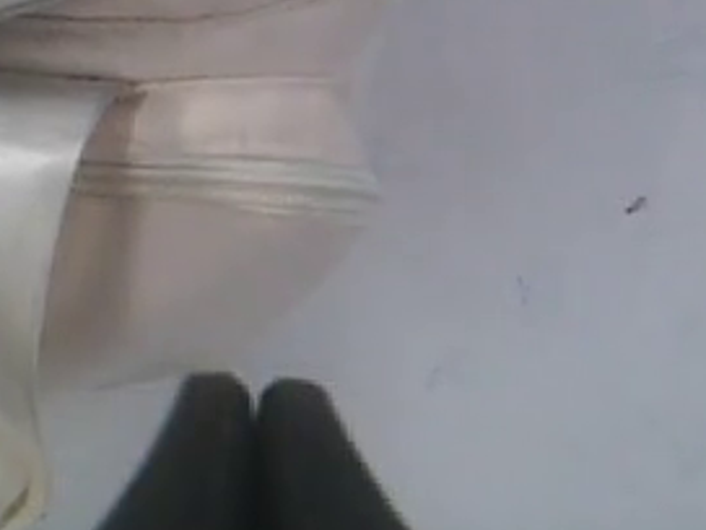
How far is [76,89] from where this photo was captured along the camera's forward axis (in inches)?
10.18

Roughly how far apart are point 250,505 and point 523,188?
30.9 centimetres

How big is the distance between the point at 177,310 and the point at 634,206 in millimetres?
179

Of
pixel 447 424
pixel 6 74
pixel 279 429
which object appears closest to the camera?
pixel 279 429

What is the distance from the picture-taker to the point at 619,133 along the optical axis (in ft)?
1.307

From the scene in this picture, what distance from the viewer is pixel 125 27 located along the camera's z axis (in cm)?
25.4

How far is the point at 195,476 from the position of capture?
0.097m

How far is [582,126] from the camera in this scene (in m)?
0.398

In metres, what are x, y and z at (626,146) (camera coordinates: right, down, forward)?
(0.083, -0.036, 0.398)

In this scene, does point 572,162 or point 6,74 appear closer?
point 6,74

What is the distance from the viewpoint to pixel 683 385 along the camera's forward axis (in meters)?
0.391

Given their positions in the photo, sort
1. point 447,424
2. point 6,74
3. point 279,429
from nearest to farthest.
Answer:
point 279,429
point 6,74
point 447,424

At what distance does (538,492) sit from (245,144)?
17.6 cm

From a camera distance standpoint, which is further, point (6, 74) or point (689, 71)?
point (689, 71)

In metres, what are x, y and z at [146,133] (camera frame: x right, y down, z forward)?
(-0.042, -0.027, 0.257)

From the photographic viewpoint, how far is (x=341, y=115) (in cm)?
26.0

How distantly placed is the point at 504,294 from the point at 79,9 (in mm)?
184

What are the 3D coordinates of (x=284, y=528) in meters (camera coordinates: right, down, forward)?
(-0.005, 0.018, 0.092)

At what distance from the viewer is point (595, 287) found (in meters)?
0.394

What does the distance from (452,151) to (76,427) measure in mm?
142

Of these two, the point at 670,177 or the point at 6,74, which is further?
the point at 670,177

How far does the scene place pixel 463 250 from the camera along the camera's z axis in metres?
0.395

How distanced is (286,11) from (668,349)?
19.2 cm
